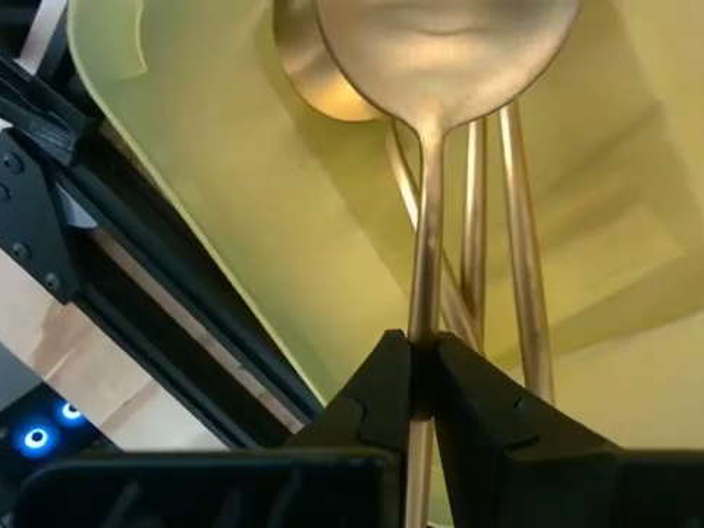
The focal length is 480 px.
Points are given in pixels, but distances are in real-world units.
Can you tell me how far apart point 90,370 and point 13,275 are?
7.0 cm

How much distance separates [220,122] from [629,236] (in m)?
0.144

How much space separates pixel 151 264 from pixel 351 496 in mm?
197

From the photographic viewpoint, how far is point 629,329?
171 mm

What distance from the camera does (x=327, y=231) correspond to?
7.64 inches

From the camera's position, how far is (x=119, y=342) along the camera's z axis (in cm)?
24.2

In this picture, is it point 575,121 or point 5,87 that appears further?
point 5,87

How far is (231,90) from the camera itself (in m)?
0.159

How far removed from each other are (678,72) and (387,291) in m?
0.123

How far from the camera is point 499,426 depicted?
0.063m

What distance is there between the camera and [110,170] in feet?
0.672

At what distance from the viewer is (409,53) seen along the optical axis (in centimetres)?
9.1

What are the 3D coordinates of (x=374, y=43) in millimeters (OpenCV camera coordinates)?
(5, -43, 92)

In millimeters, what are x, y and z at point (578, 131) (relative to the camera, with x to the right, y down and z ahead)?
(73, -43, 148)

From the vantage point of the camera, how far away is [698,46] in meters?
0.128

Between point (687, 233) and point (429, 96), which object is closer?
point (429, 96)

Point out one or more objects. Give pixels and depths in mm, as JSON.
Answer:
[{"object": "gold spoon", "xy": [430, 60], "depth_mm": 91}]

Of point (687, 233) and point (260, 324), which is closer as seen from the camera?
point (687, 233)
